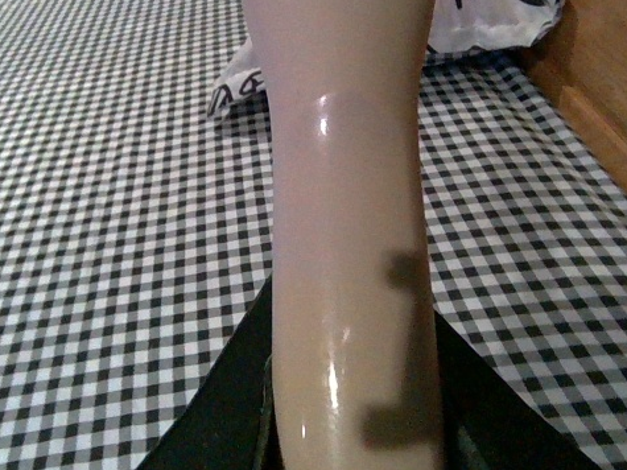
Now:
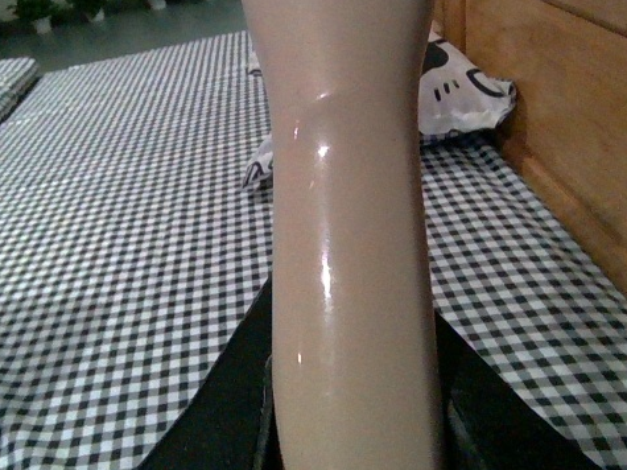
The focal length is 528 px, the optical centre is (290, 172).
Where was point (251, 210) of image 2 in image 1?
[218, 146]
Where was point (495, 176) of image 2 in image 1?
[523, 107]
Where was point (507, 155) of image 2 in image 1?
[539, 79]
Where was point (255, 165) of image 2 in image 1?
[223, 89]
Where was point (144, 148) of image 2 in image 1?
[90, 60]
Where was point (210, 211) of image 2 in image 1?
[168, 145]
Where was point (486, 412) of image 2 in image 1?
on the gripper
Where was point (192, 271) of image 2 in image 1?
[142, 228]
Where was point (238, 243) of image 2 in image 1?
[201, 191]
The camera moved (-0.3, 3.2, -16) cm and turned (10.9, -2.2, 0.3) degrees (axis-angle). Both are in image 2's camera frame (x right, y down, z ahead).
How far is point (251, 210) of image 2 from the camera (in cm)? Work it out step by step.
In image 1: (218, 146)
Lens distortion: small
Corrected for the turn = (218, 146) rotated by (-10.9, 2.2, -0.3) degrees = (238, 247)
Shift in y = 247 − 210 = 37 px
Pixels from centre = 247 − 172 = 75 px
Depth = (focal length × move down − pixels from centre × move ahead) ÷ shift = (528 × 3.2 − 75 × (-16)) ÷ 37 = (1689.6 − (-1200)) ÷ 37 = 2889.6 ÷ 37 = 78.1 cm
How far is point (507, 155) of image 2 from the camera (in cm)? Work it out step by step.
In image 1: (539, 79)
Lens distortion: small
Corrected for the turn = (539, 79) rotated by (-10.9, 2.2, -0.3) degrees = (560, 178)
Shift in x = 560 − 507 = 53 px
Pixels from centre = 560 − 290 = 270 px
Depth = (focal length × move right − pixels from centre × move ahead) ÷ shift = (528 × (-0.3) − 270 × (-16)) ÷ 53 = (-158.4 − (-4320)) ÷ 53 = 4161.6 ÷ 53 = 78.5 cm
